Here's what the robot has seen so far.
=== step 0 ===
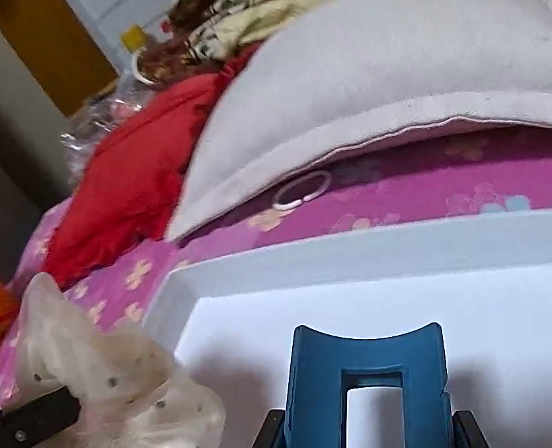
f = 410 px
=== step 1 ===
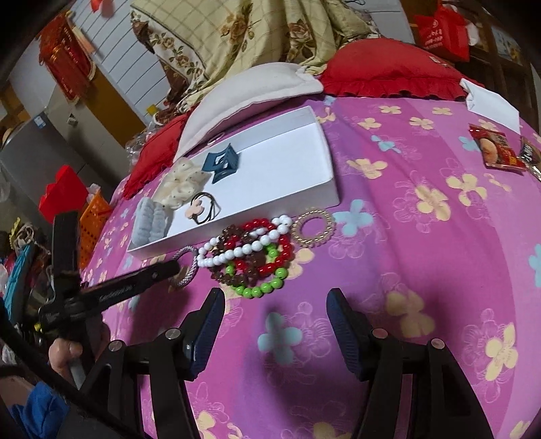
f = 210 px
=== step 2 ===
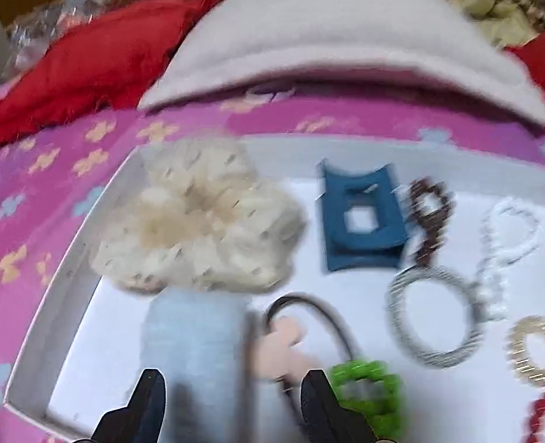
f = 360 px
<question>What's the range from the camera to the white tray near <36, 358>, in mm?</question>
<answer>The camera is 155 mm from the white tray near <36, 358>.</answer>
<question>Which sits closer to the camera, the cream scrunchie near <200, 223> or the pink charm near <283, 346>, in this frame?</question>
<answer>The pink charm, it seems.</answer>
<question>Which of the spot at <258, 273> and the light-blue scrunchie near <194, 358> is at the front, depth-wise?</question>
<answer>The light-blue scrunchie near <194, 358>.</answer>
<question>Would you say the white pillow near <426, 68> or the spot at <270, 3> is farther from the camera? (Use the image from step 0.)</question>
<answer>The spot at <270, 3> is the farther one.</answer>
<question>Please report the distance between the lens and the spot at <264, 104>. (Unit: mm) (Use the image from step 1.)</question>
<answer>Approximately 394 mm.</answer>
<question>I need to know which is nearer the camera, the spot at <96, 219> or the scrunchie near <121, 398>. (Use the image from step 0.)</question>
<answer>the scrunchie near <121, 398></answer>
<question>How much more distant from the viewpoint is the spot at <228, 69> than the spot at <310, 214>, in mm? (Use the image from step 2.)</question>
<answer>Close to 107 mm.</answer>
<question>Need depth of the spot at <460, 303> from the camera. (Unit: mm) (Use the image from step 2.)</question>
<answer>Maybe 179 mm.</answer>
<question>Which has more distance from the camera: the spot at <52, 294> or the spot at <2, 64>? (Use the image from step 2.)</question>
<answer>The spot at <2, 64> is deeper.</answer>
